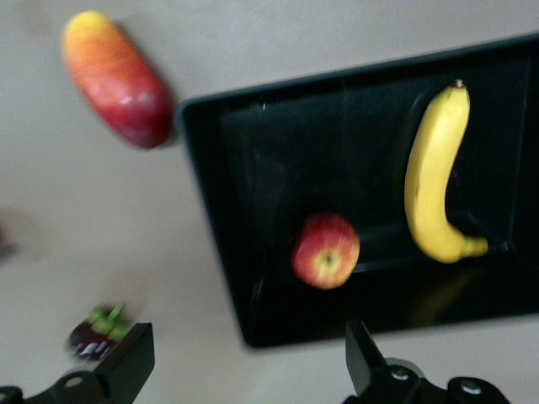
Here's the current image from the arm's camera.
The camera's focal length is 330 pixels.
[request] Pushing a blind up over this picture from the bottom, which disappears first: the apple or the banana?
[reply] the apple
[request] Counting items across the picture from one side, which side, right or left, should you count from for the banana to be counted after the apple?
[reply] left
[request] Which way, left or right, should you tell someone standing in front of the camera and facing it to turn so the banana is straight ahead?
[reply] left
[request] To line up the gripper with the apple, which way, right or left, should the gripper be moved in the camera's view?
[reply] right
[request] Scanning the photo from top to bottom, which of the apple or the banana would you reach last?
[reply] the apple
